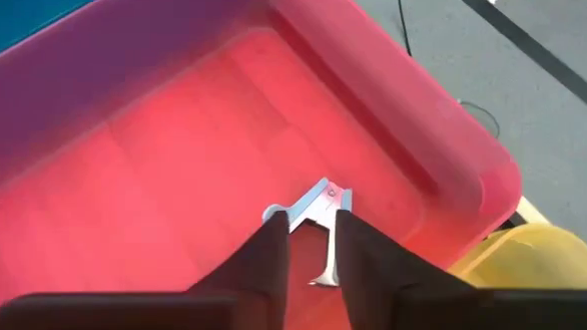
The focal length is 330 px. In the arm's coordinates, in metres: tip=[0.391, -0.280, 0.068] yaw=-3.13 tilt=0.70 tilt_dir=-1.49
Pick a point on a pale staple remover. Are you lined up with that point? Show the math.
Pale staple remover: at (322, 212)
Spot straight below the gripper: (309, 246)
Error right in the picture ≈ 0.006 m
Error up in the picture ≈ 0.016 m
Picture right, in the arm's axes = (cos(yaw), sin(yaw)) = (cos(-3.13), sin(-3.13)) = (-1.000, -0.012)
Picture up, in the arm's axes = (-sin(yaw), cos(yaw)) = (0.012, -1.000)
Move = error right * picture right + error up * picture up = 0.006 * (-1.000, -0.012) + 0.016 * (0.012, -1.000) = (-0.006, -0.016) m
Target = tip + move = (0.391, -0.280) + (-0.006, -0.016) = (0.385, -0.296) m
Distance to move = sqrt((-0.006)^2 + (-0.016)^2) = 0.017 m
Lined up (within 0.02 m)? 0.017 < 0.02, so yes
